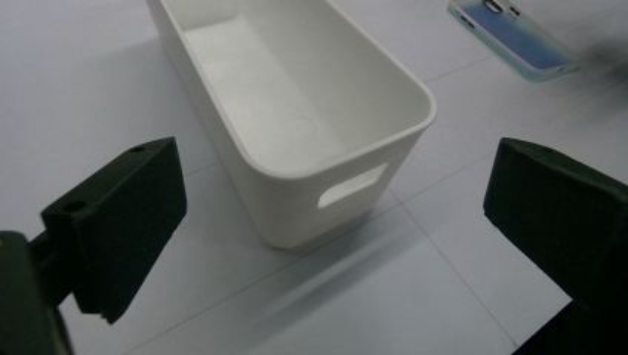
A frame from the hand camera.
What's the distance from my viewpoint to pixel 83,332 in cm? Digits only.
=> 17.0
what is distance between pixel 448,215 and pixel 187,308
[cm] Digits only.
=> 18.0
Between pixel 83,332 and pixel 67,46, what's the distance in cm? Digits only.
=> 26.2
For this image, is pixel 67,46 less than 20 centimetres away from the camera?
=> no
What depth does the camera see pixel 30,116 at in cm? Digits only.
=> 24.7
I'd like the distance from the camera to pixel 236,274. [cm] Digits only.
=> 19.4
What's the spatial distance between pixel 236,274 and pixel 242,326 in cm? Digits only.
=> 3.0
camera to pixel 448,215 distance pls
[cm] Digits only.
=> 22.9
